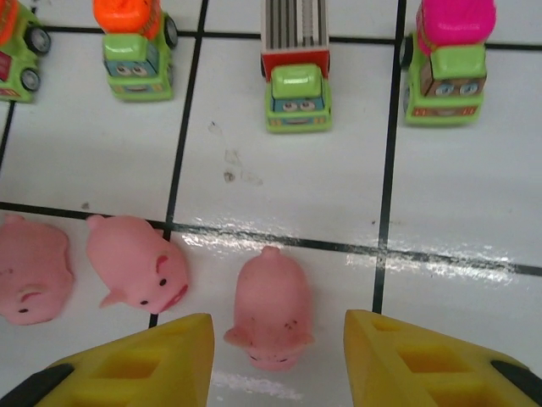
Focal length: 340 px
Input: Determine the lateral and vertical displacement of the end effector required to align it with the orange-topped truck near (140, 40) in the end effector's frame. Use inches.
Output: 2.3 left and 2.9 up
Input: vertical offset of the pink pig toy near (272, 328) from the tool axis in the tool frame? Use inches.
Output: 1.0 down
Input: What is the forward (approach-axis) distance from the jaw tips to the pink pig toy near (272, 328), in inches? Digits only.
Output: 1.0
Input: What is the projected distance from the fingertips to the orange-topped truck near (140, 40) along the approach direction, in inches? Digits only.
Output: 3.6
